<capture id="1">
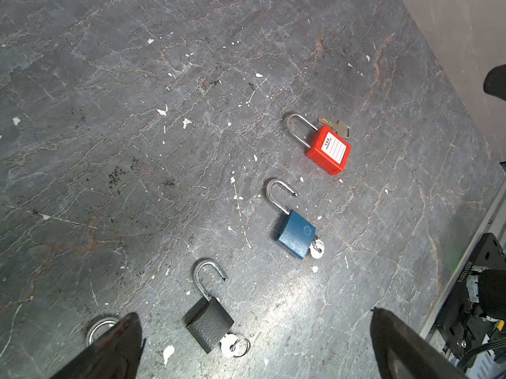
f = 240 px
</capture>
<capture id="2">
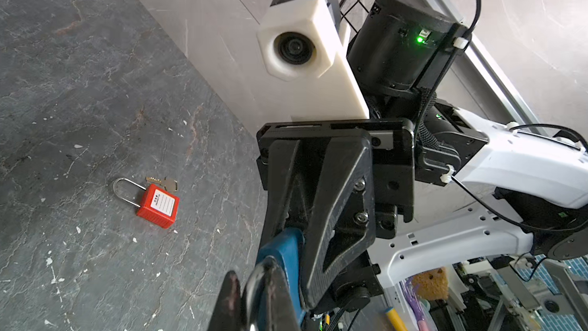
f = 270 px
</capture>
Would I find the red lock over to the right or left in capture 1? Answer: right
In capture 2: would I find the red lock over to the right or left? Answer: left
